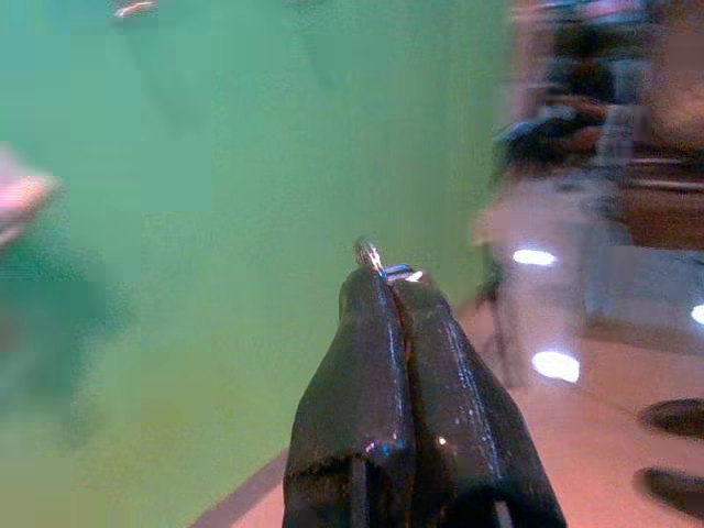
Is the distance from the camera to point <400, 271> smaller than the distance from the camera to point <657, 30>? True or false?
True.
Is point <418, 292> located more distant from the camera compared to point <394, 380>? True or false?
True.
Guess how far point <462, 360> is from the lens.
Approx. 66 mm.
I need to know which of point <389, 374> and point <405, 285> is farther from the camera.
Point <405, 285>.
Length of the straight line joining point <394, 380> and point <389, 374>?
Approx. 1 mm.
